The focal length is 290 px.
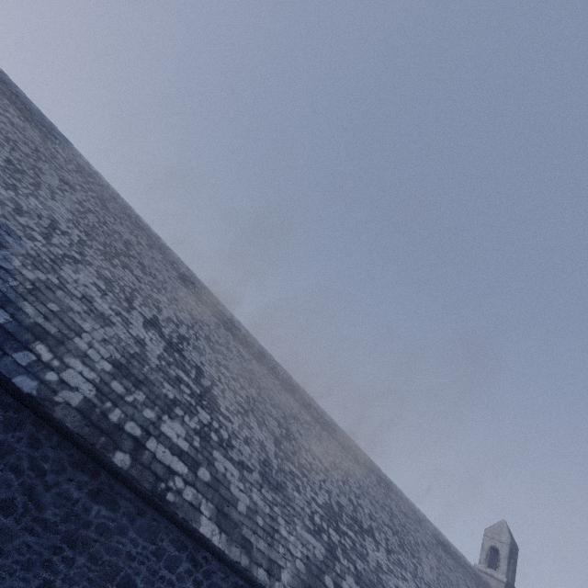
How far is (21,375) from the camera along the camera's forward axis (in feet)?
15.9

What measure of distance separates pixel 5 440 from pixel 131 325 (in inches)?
139

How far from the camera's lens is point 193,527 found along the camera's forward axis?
217 inches

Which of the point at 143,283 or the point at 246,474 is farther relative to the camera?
the point at 143,283

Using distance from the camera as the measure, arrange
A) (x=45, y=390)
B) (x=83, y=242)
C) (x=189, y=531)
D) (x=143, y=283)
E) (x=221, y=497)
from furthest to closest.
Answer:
(x=143, y=283), (x=83, y=242), (x=221, y=497), (x=189, y=531), (x=45, y=390)

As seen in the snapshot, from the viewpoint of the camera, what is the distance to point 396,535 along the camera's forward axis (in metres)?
12.6

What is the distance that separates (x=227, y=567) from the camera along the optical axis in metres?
5.67

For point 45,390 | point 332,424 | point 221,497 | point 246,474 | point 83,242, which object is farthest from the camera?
point 332,424

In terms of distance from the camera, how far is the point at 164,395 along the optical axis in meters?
7.12

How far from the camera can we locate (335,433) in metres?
15.1

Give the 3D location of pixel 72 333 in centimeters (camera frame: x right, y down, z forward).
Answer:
(-467, 82, 618)

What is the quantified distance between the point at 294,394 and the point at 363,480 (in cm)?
510

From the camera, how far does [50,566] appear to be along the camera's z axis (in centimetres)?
457

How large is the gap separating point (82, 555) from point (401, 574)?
36.4 feet

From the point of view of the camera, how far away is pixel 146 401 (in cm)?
656

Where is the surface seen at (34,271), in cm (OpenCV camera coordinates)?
(-568, -49, 643)

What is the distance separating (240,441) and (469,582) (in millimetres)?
17427

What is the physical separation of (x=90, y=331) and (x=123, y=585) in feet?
15.5

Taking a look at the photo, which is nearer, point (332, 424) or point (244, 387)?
point (244, 387)

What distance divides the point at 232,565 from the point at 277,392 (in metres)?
7.35

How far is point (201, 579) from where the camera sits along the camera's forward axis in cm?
555

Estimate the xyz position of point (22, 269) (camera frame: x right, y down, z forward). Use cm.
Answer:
(-575, -52, 622)

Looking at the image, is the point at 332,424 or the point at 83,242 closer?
the point at 83,242
